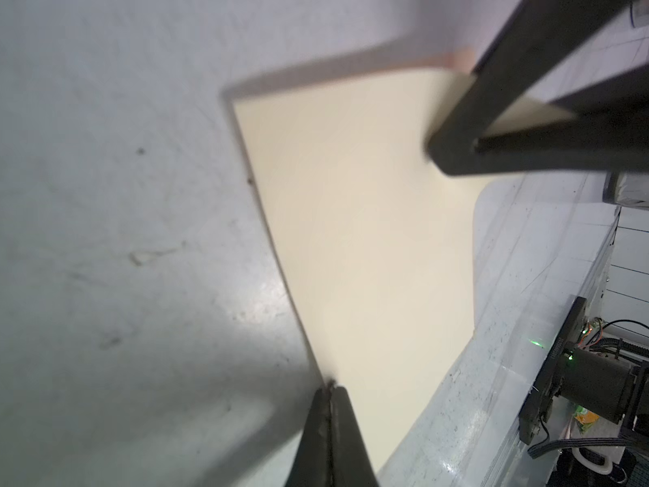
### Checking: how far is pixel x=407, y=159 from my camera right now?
8.9 cm from the camera.

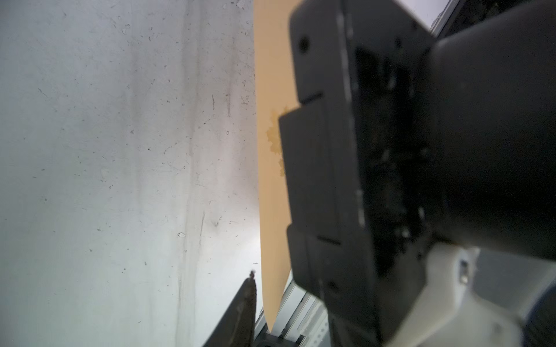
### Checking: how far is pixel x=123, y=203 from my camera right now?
20.0 cm from the camera.

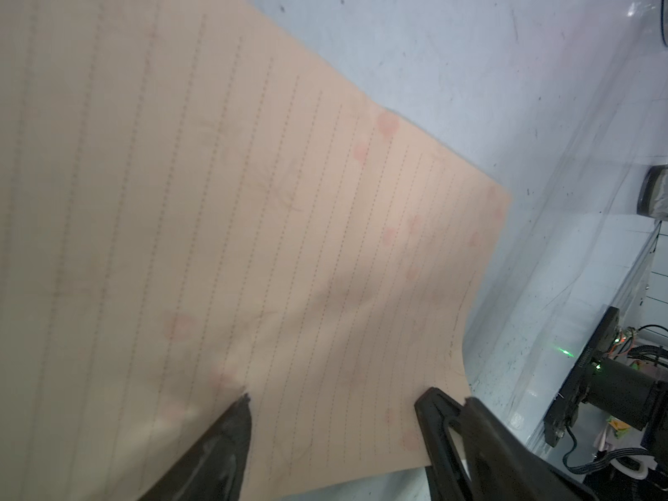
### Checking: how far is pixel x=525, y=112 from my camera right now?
15.1 cm from the camera.

